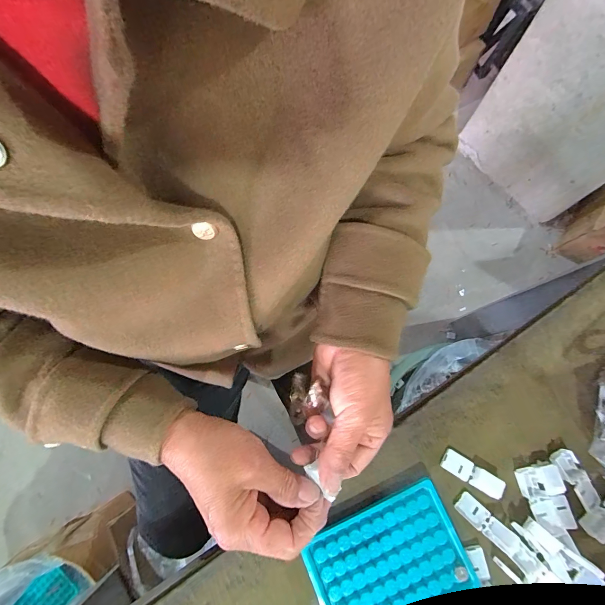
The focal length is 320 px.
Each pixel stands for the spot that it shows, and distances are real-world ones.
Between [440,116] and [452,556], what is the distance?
366mm

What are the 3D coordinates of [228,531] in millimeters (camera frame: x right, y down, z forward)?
(-48, 149, 208)

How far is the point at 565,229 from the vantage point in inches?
42.09

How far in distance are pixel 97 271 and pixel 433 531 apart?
336 millimetres

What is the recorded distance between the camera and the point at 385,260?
25.3 centimetres

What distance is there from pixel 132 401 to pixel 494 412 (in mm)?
328

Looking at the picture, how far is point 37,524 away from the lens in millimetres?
882

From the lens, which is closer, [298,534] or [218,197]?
[218,197]

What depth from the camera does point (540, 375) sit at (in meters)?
0.328

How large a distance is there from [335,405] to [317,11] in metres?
0.229

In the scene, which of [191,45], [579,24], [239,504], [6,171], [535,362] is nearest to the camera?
[6,171]

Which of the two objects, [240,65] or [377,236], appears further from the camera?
[377,236]

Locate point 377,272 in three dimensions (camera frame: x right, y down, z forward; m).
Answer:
(0.059, -0.023, 0.253)

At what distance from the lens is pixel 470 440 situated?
0.309 metres

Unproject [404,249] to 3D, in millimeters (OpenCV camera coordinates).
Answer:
(83, -43, 259)

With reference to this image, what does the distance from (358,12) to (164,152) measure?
111 mm

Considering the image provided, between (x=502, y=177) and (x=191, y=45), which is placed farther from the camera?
(x=502, y=177)

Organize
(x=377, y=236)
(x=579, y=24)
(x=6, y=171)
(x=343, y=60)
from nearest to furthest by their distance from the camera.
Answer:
(x=6, y=171) < (x=343, y=60) < (x=377, y=236) < (x=579, y=24)

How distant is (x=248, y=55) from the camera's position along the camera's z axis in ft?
0.472

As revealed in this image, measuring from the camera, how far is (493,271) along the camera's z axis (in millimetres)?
1087

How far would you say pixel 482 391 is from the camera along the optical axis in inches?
12.56

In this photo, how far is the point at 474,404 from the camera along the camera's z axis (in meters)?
0.316

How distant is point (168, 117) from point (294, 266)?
0.346 feet
